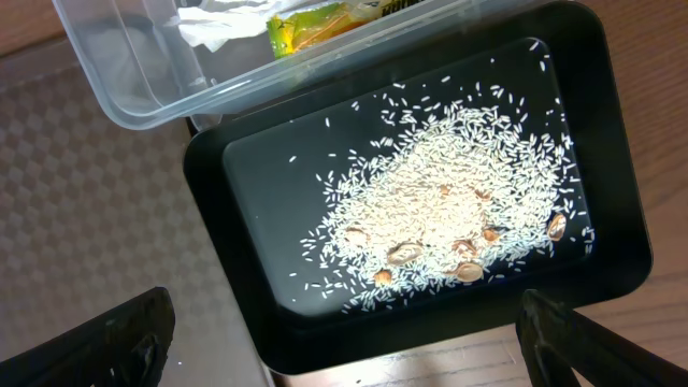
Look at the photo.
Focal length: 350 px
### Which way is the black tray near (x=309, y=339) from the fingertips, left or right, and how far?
1.1 in to the left.

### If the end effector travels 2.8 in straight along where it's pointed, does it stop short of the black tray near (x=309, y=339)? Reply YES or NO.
YES.

